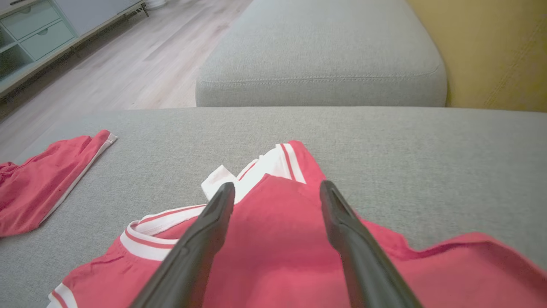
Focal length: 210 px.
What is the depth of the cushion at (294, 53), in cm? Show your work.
True size ~ 50.2 cm
Opposite edges: (212, 53), (438, 53)
Apparent size = 438 - 212 = 226 px
Distance from the camera = focal length * true size / apparent size = 210 * 50.2 / 226 = 46.6 cm
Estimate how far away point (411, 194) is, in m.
0.182
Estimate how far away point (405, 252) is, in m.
0.133
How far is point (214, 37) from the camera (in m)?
1.567
